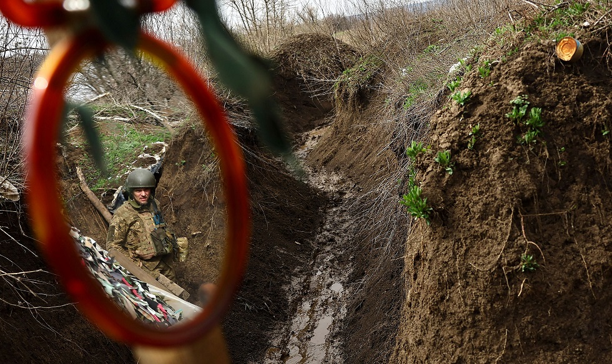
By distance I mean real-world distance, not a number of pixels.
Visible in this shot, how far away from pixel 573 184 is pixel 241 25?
342 cm

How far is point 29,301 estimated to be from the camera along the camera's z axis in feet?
15.3

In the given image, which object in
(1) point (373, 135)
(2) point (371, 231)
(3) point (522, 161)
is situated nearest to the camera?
(3) point (522, 161)

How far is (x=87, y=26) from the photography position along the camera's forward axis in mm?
717

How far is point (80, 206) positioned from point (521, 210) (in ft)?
10.6

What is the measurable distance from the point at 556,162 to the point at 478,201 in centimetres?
64

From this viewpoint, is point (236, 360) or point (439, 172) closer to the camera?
point (439, 172)

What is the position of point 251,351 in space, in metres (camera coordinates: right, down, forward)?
(-0.83, 2.59, 7.05)

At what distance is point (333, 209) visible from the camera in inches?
468

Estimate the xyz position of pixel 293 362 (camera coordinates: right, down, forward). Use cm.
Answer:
(-18, 264, 675)

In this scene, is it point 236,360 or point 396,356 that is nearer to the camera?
point 396,356

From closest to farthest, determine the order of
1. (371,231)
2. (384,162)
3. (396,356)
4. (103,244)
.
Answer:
1. (396,356)
2. (103,244)
3. (371,231)
4. (384,162)

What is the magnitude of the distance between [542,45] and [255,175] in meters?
7.27

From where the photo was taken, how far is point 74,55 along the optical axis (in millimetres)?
715

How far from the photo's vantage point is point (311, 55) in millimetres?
17594

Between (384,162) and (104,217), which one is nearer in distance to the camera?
(104,217)

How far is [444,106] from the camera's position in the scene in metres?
4.28

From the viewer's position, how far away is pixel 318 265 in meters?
9.33

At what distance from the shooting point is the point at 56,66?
70cm

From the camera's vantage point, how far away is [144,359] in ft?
4.34

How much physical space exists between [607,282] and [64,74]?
153 inches

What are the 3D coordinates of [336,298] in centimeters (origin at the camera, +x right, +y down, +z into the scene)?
(53, 204, 807)

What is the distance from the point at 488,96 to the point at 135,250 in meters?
3.62
